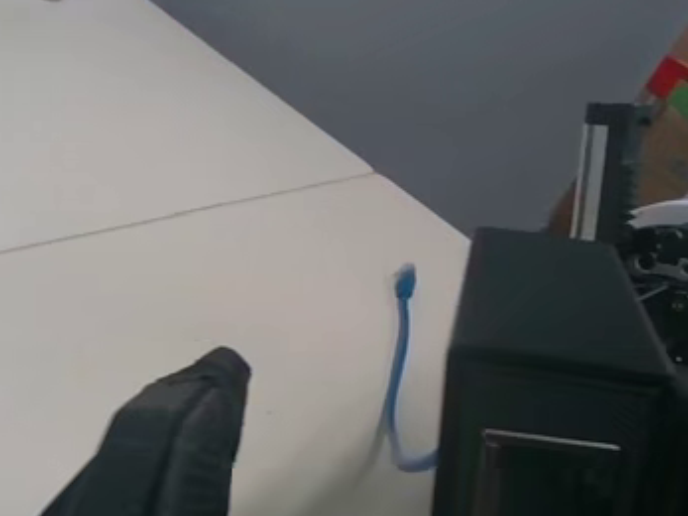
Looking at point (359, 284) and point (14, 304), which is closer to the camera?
point (14, 304)

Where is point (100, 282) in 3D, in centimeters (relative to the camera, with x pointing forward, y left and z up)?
(35.7, 11.0, -1.2)

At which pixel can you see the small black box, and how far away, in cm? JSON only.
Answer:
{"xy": [544, 489], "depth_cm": 7.6}

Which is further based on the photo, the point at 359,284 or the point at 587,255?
the point at 359,284

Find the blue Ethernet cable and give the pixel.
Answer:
(399, 380)

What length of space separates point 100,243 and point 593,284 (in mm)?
321

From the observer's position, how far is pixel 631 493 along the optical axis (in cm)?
7.4

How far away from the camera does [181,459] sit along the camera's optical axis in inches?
2.87

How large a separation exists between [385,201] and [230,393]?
0.563 metres

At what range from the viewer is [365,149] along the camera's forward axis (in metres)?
0.798

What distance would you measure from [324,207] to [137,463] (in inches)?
19.69

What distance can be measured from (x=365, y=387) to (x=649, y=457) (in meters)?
0.324

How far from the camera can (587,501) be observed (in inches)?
2.96

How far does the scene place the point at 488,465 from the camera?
78 mm

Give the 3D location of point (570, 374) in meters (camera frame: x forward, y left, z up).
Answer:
(0.075, -0.022, -0.011)

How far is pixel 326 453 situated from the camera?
0.337 m

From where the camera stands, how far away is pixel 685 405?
8.1cm

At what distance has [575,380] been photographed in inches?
2.95

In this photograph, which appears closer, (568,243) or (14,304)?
(568,243)
